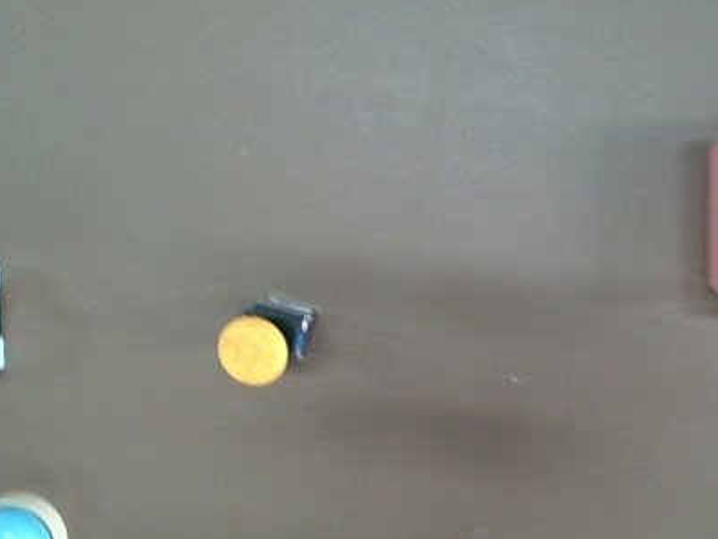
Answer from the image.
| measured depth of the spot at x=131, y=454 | 50.4 centimetres. |
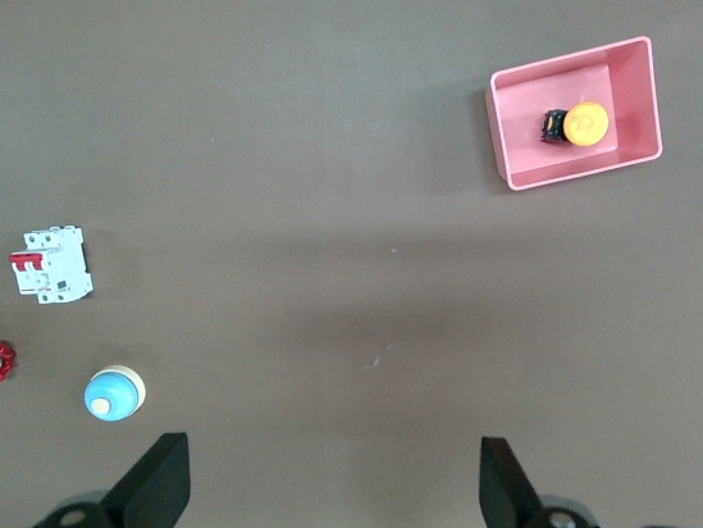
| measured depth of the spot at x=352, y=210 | 54.5 centimetres. |
